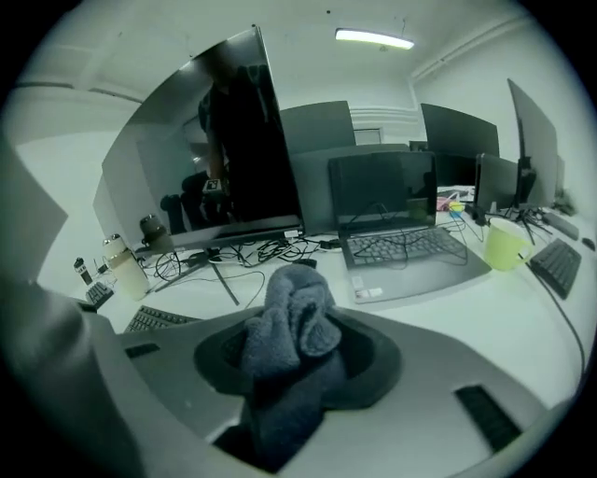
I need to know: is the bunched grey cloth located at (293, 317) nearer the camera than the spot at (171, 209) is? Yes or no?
yes

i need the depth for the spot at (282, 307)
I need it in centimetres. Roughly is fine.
about 9 centimetres

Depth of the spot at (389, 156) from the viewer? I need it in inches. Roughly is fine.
about 11 inches

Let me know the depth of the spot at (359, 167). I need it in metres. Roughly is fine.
about 0.32 metres

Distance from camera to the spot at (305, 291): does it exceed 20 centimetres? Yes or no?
no

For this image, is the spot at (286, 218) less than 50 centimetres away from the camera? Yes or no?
yes

